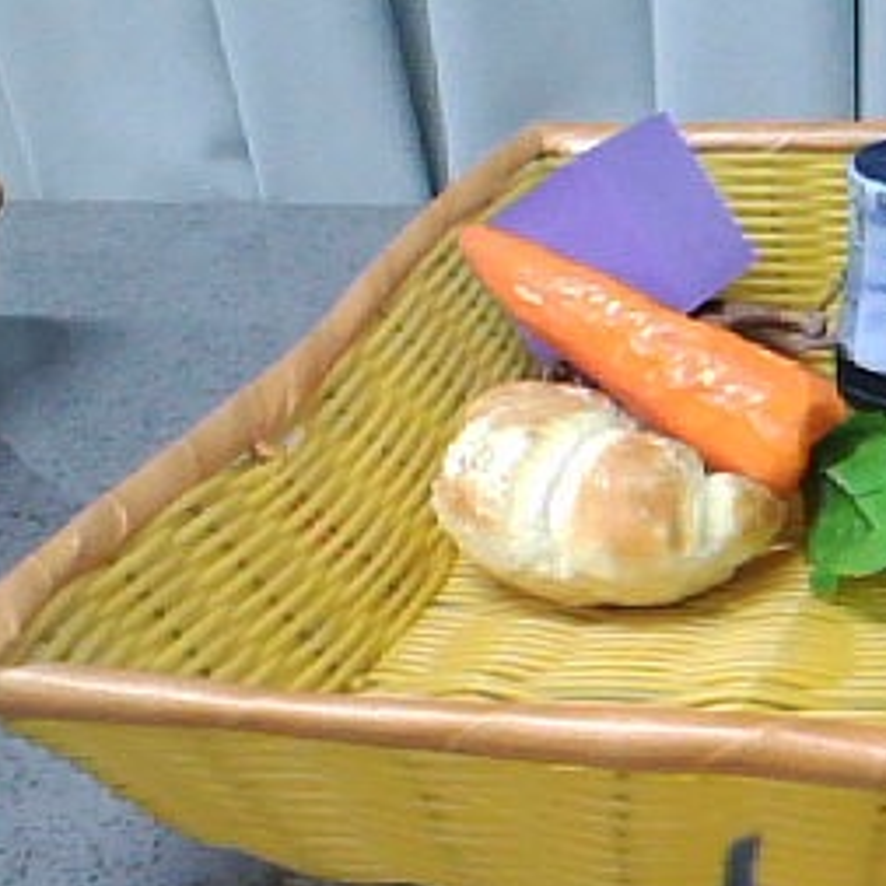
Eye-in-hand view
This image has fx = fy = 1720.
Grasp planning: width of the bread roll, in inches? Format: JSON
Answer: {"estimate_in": 1.9}
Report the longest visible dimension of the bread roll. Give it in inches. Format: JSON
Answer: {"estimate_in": 3.0}
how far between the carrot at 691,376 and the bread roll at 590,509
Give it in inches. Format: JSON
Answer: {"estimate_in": 2.7}
